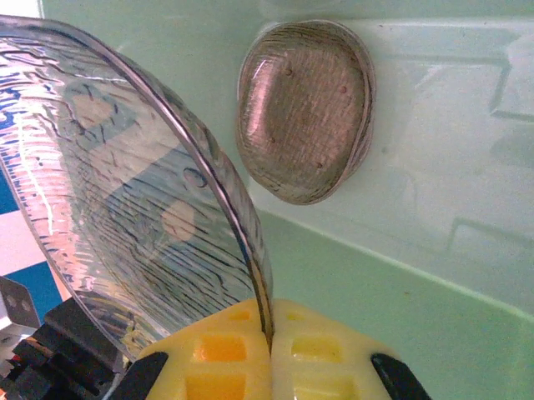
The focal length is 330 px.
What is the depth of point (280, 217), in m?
0.376
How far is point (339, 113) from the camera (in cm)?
27.7
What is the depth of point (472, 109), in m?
0.231
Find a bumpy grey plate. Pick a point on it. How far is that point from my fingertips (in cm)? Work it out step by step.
Where the fingertips would meet: at (270, 317), depth ≈ 9.4 cm
Bumpy grey plate: at (306, 91), depth ≈ 29.4 cm
Ahead = object depth - fingertip depth = 29.4 - 9.4 = 20.0 cm
Right of the fingertips ≈ 3.6 cm
Down from the fingertips ≈ -13.2 cm
Distance = √(ahead² + right² + down²) = √(20.0² + 3.6² + (-13.2)²) = 24.2 cm
